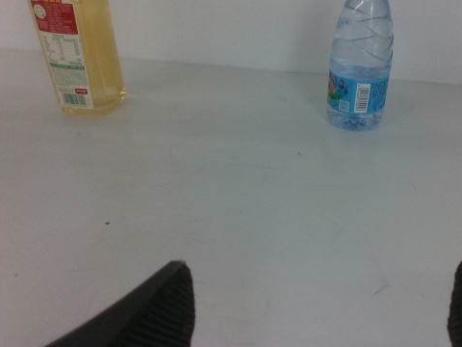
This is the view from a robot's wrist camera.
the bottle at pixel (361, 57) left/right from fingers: right: 5.3 cm
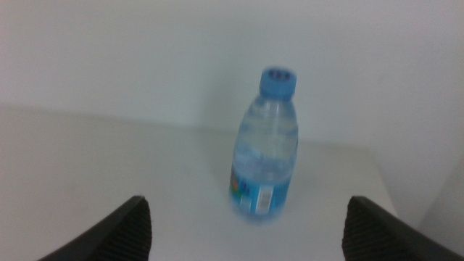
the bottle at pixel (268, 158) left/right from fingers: right: 2.9 cm
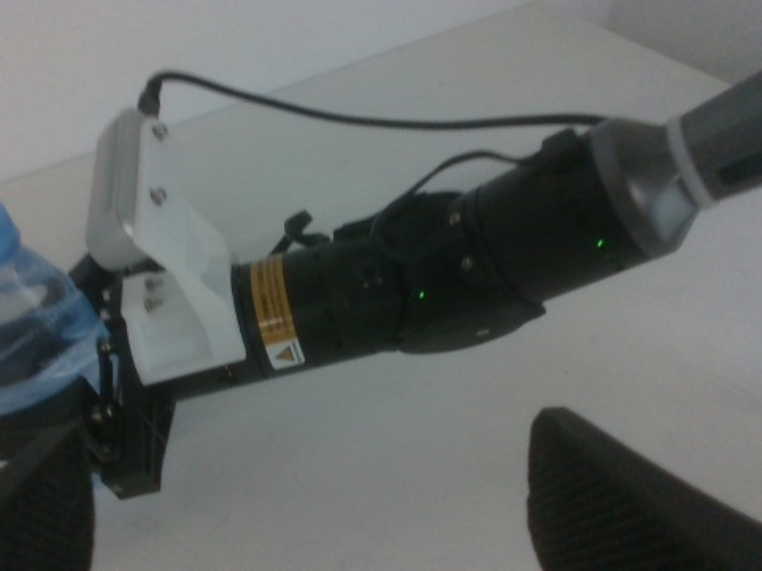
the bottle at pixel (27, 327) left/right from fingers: left: 11.3 cm
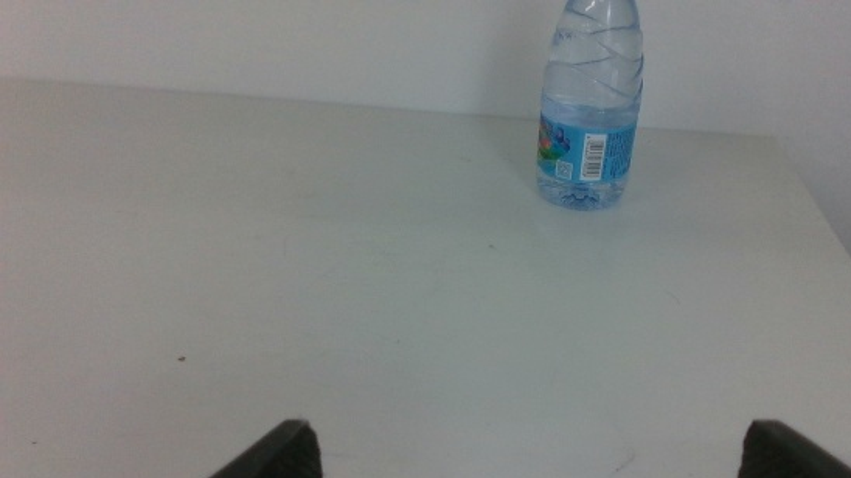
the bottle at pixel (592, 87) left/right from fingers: right: 5.3 cm
